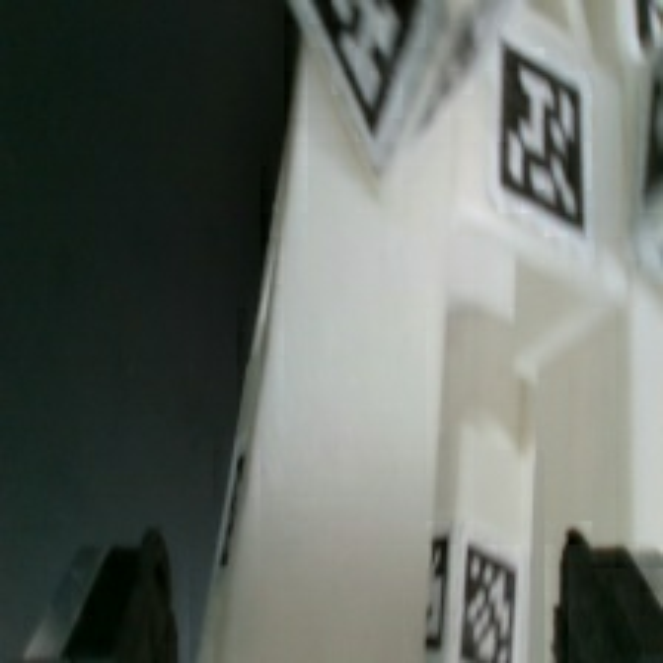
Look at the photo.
**Question:** Which is nearer to the camera, would you say: the spot at (504, 45) or the spot at (110, 475)?
**Answer:** the spot at (504, 45)

**Question:** Depth estimate for the spot at (258, 202), please. In inches, please.
**Answer:** 7.1 inches

**Question:** depth from camera for the spot at (7, 347)
In inches, please.
**Answer:** 7.1 inches

**Question:** From the camera, how far is the spot at (146, 122), in inches?
**Answer:** 6.8 inches

**Question:** Which sits closer to the camera, the spot at (442, 140) or the spot at (235, 190), in this frame?
**Answer:** the spot at (442, 140)

**Question:** Estimate the true distance between the spot at (504, 45) and the spot at (235, 190). In inches, please.
**Answer:** 4.3 inches

